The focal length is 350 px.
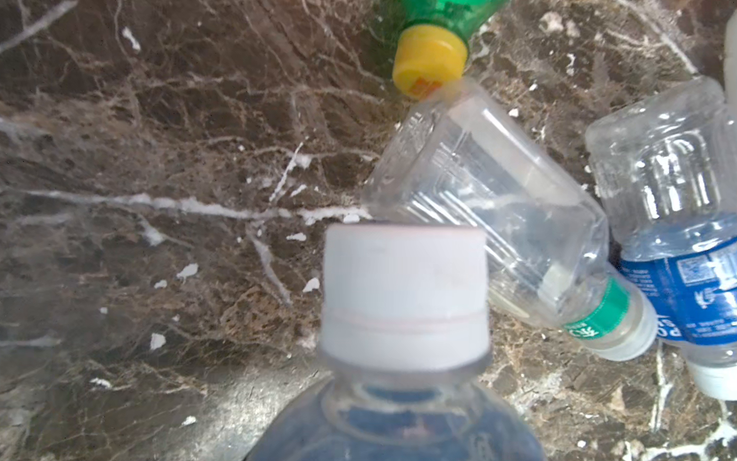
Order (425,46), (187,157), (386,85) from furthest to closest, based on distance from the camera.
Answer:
(386,85) > (187,157) > (425,46)

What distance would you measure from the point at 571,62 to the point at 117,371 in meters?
0.283

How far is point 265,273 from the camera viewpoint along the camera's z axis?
170 mm

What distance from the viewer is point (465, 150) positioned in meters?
0.123

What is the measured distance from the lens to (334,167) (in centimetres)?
17.8

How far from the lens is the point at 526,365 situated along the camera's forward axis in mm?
199

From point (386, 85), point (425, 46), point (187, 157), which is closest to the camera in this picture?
point (425, 46)

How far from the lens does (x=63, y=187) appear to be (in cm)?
15.5

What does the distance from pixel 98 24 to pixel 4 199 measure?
0.077 meters

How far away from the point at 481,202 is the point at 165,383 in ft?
0.503

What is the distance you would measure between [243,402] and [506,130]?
0.523 ft

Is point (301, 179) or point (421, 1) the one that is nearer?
point (421, 1)

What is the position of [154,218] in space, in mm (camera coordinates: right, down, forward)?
(-93, -5, 161)

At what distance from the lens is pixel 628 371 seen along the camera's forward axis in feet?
0.705

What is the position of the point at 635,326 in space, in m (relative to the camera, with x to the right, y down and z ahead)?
(0.134, 0.045, 0.166)

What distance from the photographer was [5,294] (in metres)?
0.149

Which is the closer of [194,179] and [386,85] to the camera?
[194,179]

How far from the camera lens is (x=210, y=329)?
164mm

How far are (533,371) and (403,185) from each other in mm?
145

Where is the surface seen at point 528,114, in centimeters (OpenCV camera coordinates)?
(9.4, -6.4, 20.4)

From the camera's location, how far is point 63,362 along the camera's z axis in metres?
0.153

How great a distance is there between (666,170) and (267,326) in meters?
0.203

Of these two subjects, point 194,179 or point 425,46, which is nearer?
point 425,46
